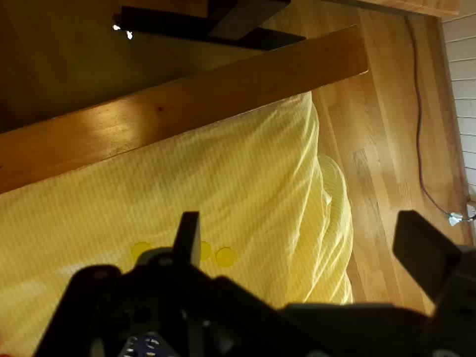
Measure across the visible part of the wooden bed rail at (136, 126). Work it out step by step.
Real size ≈ 6.9 cm
Endpoints: (126, 97), (143, 146)
Size in pixels = √((143 - 126)² + (146 - 97)²) = 52 px
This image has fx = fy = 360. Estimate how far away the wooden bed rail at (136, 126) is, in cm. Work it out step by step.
Depth = focal length · real size / size in pixels = 360 · 6.9 / 52 = 47.8 cm
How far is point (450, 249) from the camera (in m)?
0.13
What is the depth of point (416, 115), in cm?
158.4
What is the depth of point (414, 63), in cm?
153.2
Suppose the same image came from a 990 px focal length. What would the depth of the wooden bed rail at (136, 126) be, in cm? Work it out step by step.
Depth = focal length · real size / size in pixels = 990 · 6.9 / 52 = 131.4 cm
